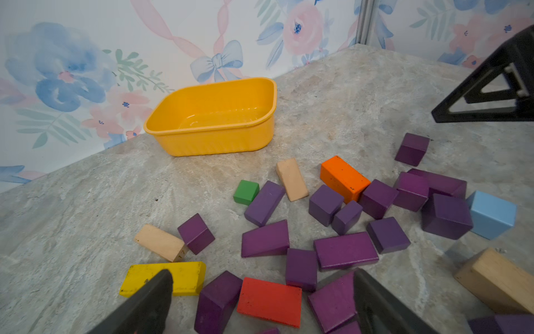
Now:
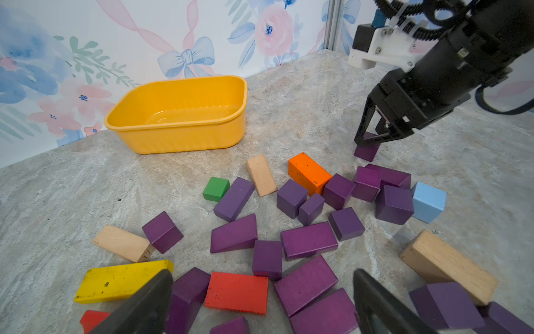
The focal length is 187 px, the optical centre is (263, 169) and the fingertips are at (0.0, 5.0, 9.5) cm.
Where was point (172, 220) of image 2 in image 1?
[204, 222]
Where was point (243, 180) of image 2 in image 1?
[273, 184]
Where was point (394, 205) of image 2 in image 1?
[447, 218]
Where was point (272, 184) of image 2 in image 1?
[303, 189]
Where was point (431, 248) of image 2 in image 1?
[499, 272]
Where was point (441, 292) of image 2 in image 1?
[512, 325]
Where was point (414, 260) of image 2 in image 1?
[474, 282]
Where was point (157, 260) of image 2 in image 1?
[191, 261]
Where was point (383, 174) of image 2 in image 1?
[431, 180]
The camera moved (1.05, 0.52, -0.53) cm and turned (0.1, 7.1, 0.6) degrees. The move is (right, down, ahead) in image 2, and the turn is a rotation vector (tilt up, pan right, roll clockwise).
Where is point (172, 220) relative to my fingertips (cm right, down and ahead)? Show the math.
In image 1: (204, 222)
Lens distortion: small
Without the rotation = (204, 222) rotated by (-0.1, -7.1, -0.6) degrees = (178, 226)
Parallax in x = 178 - 172 = 6 px, too small to triangulate
Depth ≈ 25.8 cm
Right of the camera ≈ -12.5 cm
Down from the camera ≈ 6.6 cm
Offset = (right, down, depth) - fingertips = (-12.5, 6.6, 25.8) - (0.0, 5.0, 9.5) = (-12.5, 1.6, 16.3) cm
Between the fingers? no
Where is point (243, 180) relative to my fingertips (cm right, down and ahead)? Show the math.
In image 1: (273, 184)
Lens distortion: small
Without the rotation = (273, 184) rotated by (-0.1, -7.1, -0.6) degrees = (250, 184)
Parallax in x = 250 - 243 = 7 px, too small to triangulate
Depth ≈ 27.4 cm
Right of the camera = (x - centre x) · depth / focal length = (243 - 263) · 27.4 / 187 = -2.9 cm
Down from the camera = (y - centre y) · depth / focal length = (180 - 169) · 27.4 / 187 = 1.6 cm
Offset = (right, down, depth) - fingertips = (-2.9, 1.6, 27.4) - (0.0, 5.0, 9.5) = (-2.9, -3.4, 17.9) cm
Between the fingers? no
